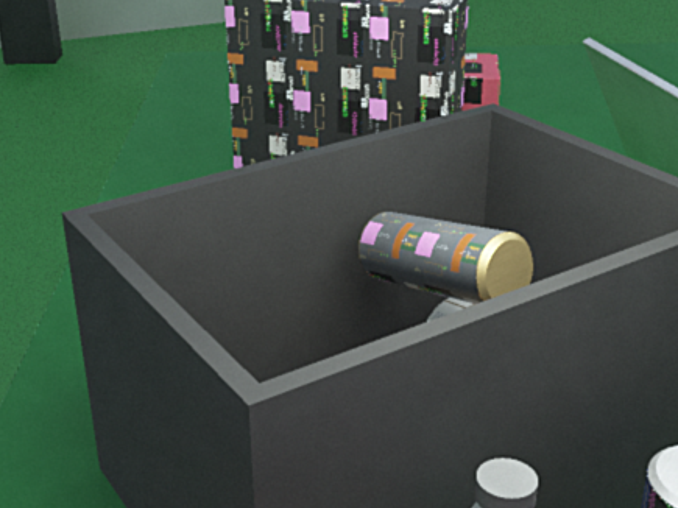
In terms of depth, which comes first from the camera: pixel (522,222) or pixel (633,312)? Pixel (633,312).
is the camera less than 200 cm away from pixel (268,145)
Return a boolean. True
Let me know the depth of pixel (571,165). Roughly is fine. Around 78 cm.
